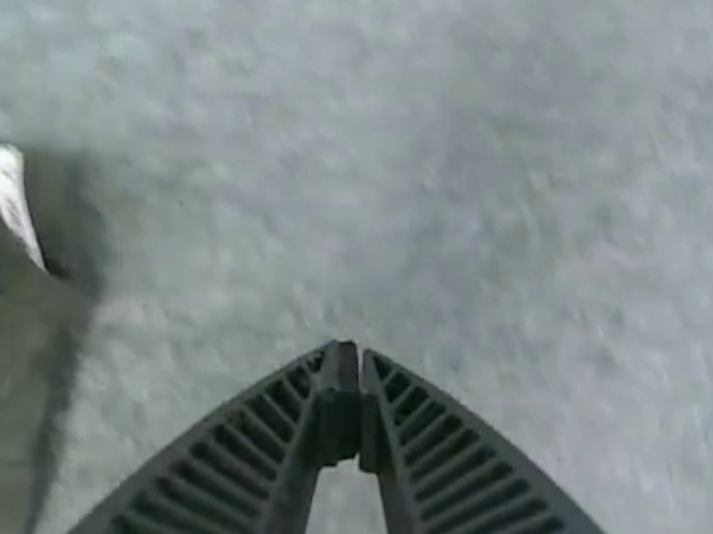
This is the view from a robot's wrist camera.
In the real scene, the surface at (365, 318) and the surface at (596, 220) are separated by 4.8 inches, point to point.
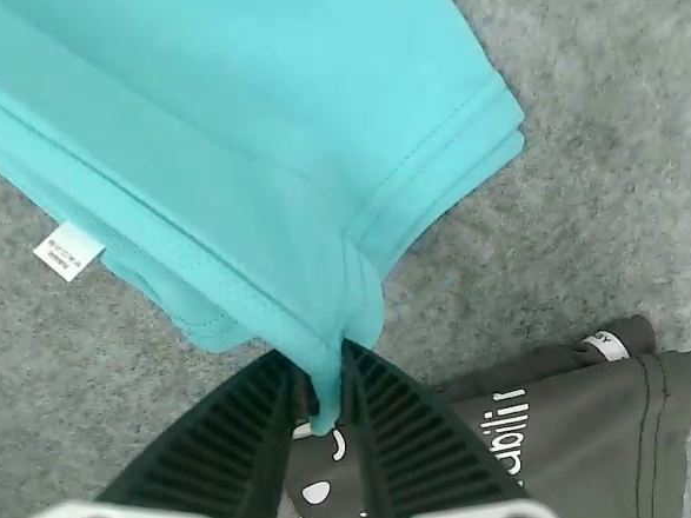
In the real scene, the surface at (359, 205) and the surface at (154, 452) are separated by 4.3 inches, point to point.
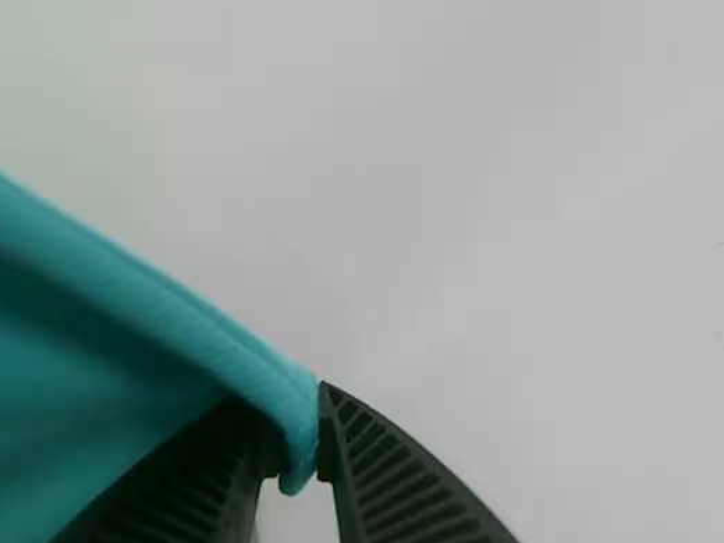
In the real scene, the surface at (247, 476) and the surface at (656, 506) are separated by 11.6 inches, point to point.
